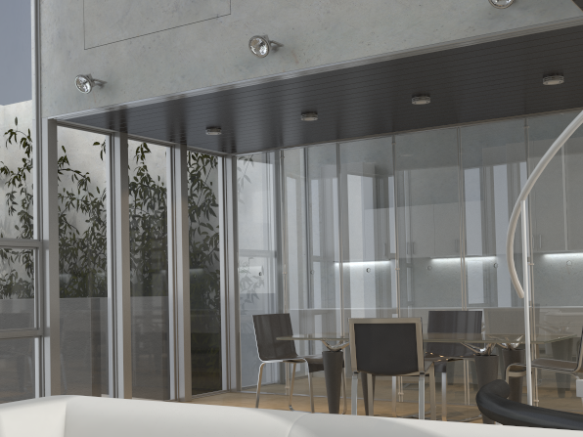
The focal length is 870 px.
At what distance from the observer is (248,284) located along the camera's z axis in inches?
382

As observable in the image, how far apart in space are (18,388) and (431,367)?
11.3 feet

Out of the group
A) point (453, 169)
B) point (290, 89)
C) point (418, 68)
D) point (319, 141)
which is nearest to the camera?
point (418, 68)

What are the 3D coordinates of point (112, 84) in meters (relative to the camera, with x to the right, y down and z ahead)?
(-1.48, -1.11, 7.17)

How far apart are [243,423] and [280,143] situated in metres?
6.44

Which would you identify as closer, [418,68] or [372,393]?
[418,68]

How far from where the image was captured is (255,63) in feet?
21.0

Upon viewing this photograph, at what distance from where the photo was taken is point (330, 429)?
2.80 m

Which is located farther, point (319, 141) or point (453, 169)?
point (319, 141)

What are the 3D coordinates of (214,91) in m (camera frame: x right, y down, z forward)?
(-0.59, -0.98, 6.72)

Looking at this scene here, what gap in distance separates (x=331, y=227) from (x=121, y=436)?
241 inches

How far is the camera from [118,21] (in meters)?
7.17

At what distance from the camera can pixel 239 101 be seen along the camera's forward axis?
23.4 feet

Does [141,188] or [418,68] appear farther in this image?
[141,188]

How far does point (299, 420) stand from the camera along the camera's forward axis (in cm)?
290

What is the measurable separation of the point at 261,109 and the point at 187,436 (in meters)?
4.78

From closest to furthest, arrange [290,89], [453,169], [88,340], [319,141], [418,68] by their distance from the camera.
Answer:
1. [418,68]
2. [290,89]
3. [88,340]
4. [453,169]
5. [319,141]

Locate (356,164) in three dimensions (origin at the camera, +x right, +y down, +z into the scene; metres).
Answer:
(0.67, -0.55, 9.05)

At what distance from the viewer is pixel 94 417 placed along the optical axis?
3321 mm

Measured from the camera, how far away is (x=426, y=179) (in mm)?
8625

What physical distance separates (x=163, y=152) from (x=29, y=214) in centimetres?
196

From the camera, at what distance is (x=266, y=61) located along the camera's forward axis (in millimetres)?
6360

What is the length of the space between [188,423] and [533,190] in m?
5.66
